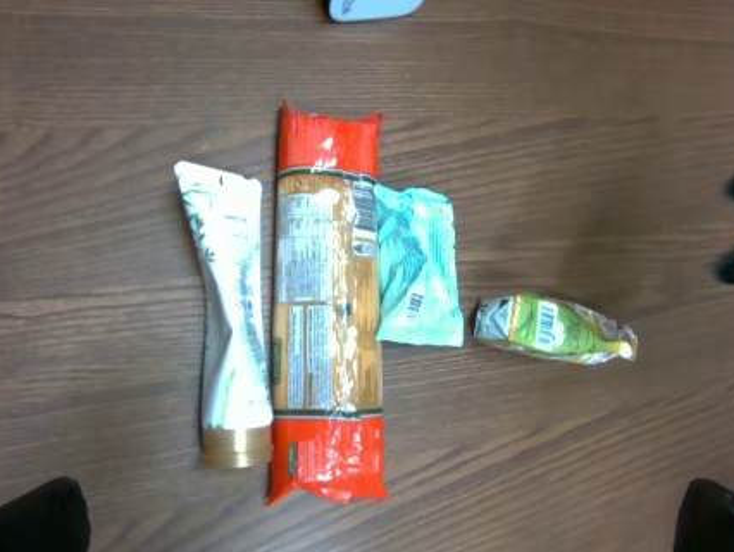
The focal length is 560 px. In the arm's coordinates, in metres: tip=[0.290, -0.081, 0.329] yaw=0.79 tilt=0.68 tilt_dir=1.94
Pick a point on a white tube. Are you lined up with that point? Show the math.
White tube: at (223, 197)
Spot straight below the gripper: (231, 425)
Error right in the image ≈ -0.013 m
Error up in the image ≈ 0.159 m
Image right, in the arm's axes = (cos(yaw), sin(yaw)) = (cos(0.79), sin(0.79)) = (0.704, 0.710)
Image up, in the arm's axes = (-sin(yaw), cos(yaw)) = (-0.710, 0.704)
Move = error right × image right + error up × image up = -0.013 × (0.704, 0.710) + 0.159 × (-0.710, 0.704) = (-0.122, 0.103) m
Goal = tip + move = (0.290, -0.081) + (-0.122, 0.103) = (0.168, 0.022) m
Length of the move = √((-0.122)² + 0.103²) = 0.160 m
Lined up (within 0.02 m)? 0.160 ≥ 0.02, so no
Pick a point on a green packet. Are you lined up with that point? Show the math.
Green packet: at (540, 326)
Spot straight below the gripper: (231, 425)
Error right in the image ≈ 0.234 m
Error up in the image ≈ 0.077 m
Image right, in the arm's axes = (cos(yaw), sin(yaw)) = (cos(0.79), sin(0.79)) = (0.704, 0.710)
Image up, in the arm's axes = (-sin(yaw), cos(yaw)) = (-0.710, 0.704)
Move = error right × image right + error up × image up = 0.234 × (0.704, 0.710) + 0.077 × (-0.710, 0.704) = (0.110, 0.220) m
Goal = tip + move = (0.290, -0.081) + (0.110, 0.220) = (0.400, 0.139) m
Length of the move = √(0.110² + 0.220²) = 0.246 m
Lined up (within 0.02 m)? 0.246 ≥ 0.02, so no
